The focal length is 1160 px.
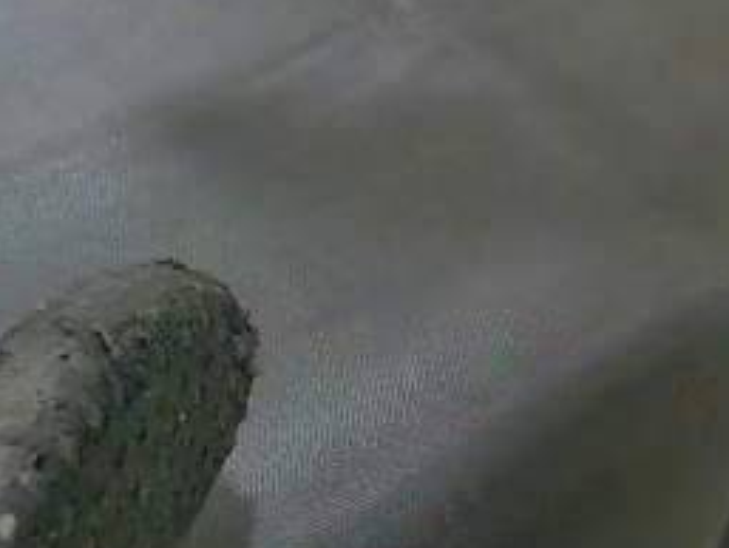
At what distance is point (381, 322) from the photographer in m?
0.146

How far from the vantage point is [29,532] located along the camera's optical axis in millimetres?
69

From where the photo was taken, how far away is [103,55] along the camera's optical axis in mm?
173

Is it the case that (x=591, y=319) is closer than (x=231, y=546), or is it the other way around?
(x=231, y=546)

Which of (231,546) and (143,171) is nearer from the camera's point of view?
(231,546)

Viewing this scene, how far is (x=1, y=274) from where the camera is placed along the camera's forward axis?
14.4cm

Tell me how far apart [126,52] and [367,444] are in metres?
0.074

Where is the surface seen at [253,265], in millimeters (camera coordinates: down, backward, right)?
(-1, -150, -14)

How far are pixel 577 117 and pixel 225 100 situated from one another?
0.177ft

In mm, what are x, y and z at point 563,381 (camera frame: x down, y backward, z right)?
(14, -146, 26)

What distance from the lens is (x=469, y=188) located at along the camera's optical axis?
0.163 m

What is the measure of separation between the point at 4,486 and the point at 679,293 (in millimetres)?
109

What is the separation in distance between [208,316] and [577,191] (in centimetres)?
7.9

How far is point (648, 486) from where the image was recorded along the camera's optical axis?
0.156m

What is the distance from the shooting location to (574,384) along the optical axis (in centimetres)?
14.7

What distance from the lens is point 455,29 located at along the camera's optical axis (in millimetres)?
186

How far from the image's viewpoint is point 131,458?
82 millimetres

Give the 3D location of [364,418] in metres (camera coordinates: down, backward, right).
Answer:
(0.017, -0.138, 0.000)

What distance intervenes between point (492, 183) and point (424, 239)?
0.053ft
